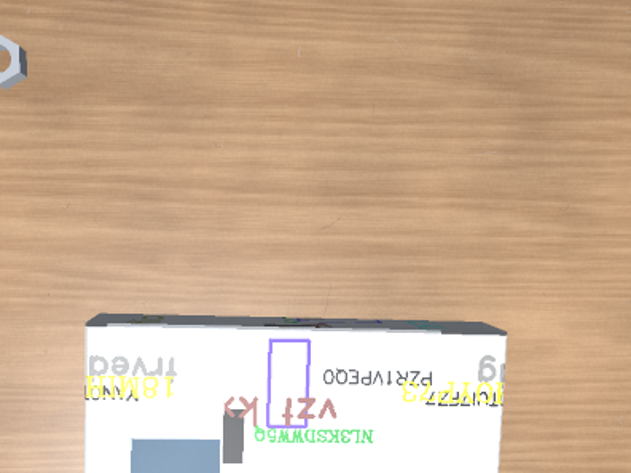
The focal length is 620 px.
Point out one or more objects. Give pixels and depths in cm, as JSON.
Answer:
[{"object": "box", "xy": [292, 422], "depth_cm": 17.5}]

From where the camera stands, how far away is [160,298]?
18.9cm

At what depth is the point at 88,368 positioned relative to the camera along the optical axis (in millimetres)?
167

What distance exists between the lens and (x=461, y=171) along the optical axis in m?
0.20

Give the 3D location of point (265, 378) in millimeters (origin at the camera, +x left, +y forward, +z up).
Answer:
(14, 173, -40)

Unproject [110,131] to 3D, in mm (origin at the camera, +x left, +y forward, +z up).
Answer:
(62, 186, 32)

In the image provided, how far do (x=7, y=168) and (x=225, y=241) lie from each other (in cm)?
6.9

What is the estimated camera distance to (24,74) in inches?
7.07

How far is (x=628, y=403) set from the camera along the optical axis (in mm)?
210

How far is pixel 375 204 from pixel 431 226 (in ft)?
0.06

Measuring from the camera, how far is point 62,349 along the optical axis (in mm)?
185

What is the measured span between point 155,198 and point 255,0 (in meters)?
0.07

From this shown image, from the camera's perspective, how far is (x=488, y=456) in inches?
7.20

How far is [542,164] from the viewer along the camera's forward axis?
0.669 feet
